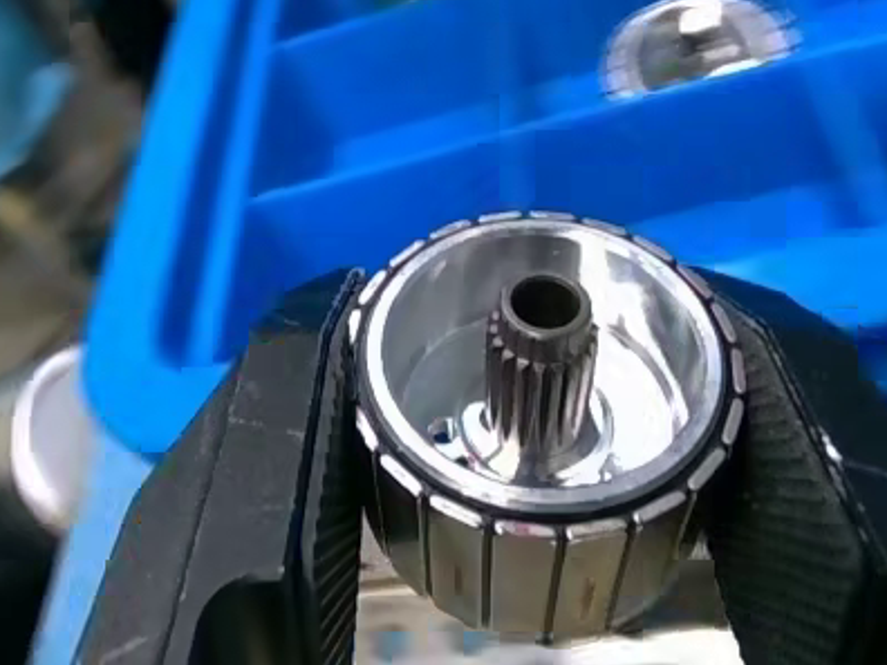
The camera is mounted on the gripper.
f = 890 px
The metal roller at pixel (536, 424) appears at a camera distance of 8 centimetres.
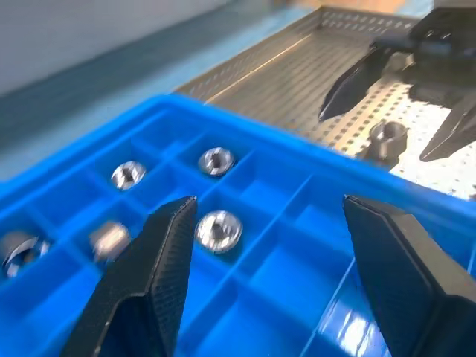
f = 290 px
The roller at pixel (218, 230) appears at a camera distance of 21 centimetres.
